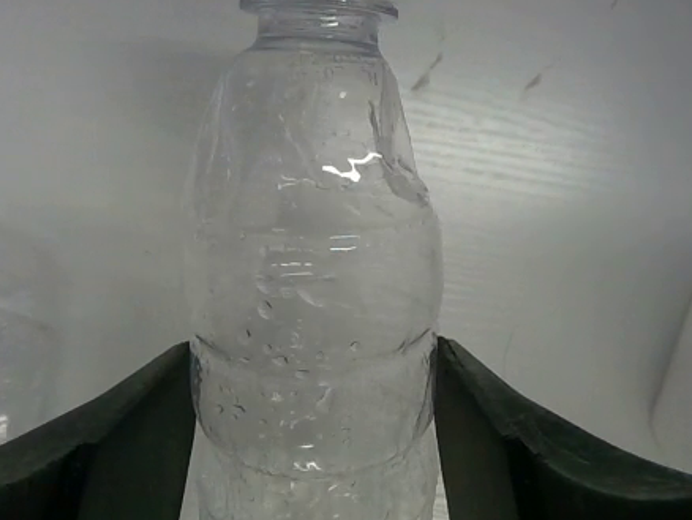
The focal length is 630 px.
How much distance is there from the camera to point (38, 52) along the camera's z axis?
0.228m

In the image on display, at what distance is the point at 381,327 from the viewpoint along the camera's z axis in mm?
131

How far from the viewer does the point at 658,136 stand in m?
0.257

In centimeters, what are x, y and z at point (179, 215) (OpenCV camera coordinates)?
(-6.4, -1.7, 23.9)

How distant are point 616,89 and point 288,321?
0.631ft

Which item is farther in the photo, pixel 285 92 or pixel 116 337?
pixel 116 337

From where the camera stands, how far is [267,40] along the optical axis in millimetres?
127

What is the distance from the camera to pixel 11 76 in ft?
0.746

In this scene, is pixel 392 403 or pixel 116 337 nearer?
pixel 392 403

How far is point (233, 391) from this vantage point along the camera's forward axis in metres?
0.131

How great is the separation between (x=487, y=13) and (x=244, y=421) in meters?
0.188

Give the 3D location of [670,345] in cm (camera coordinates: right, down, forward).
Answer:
(13.8, 3.6, 26.5)

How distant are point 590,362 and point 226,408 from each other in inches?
7.23

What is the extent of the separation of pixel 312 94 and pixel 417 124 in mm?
126

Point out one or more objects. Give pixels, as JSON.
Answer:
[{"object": "plain clear bottle", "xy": [312, 206]}]

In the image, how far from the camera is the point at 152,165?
236 millimetres

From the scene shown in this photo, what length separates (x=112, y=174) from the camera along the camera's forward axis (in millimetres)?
235

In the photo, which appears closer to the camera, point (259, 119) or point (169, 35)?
point (259, 119)
